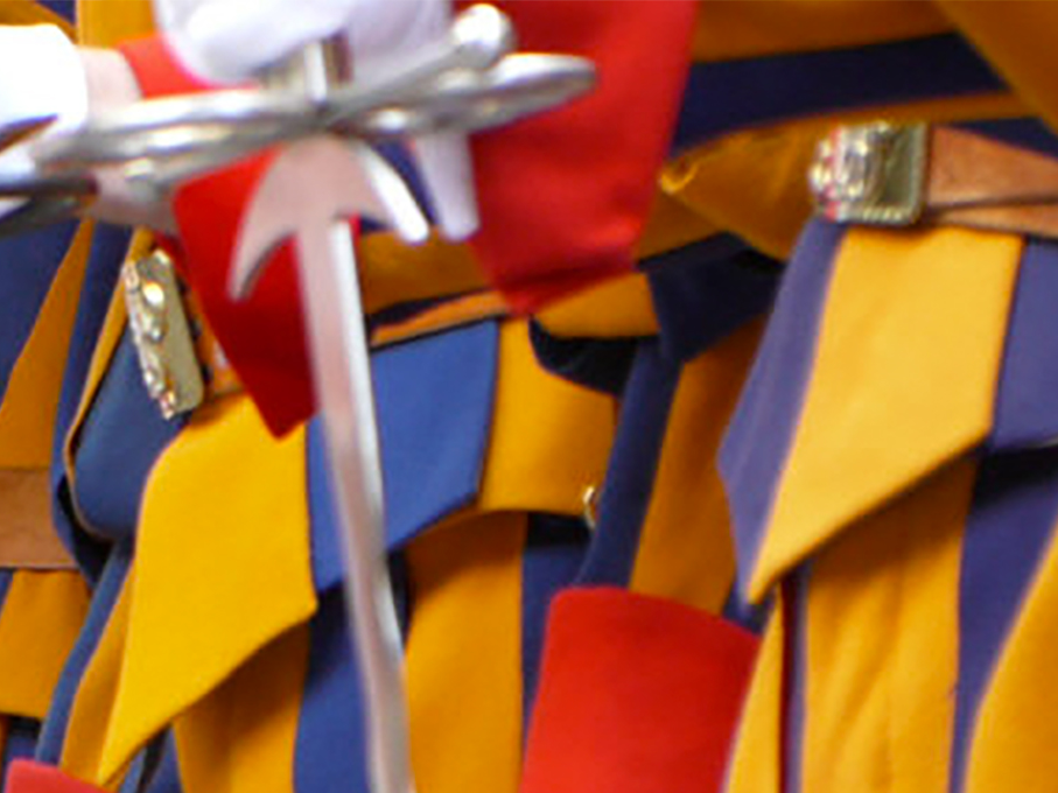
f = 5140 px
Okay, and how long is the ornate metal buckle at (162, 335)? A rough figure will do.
0.1 m
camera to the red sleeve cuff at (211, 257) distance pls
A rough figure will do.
2.1 m
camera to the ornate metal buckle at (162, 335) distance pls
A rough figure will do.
2.8 m
